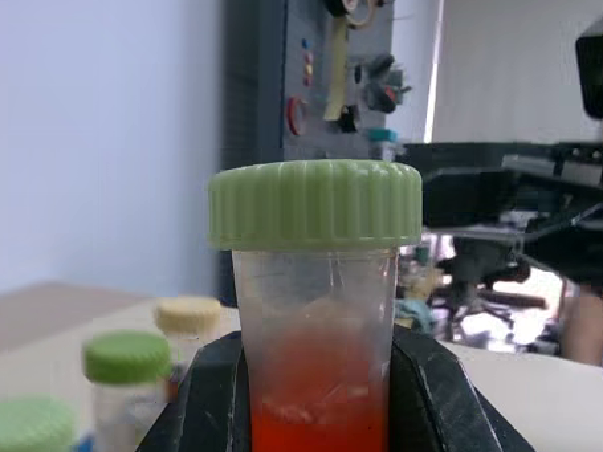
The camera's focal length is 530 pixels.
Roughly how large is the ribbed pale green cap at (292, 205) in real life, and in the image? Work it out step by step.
True size ≈ 3.2 cm
Edges: (210, 205), (420, 205)
Apparent size = 420 − 210 = 210 px
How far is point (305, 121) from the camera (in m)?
1.207
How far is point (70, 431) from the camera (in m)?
0.151
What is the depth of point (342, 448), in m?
0.079
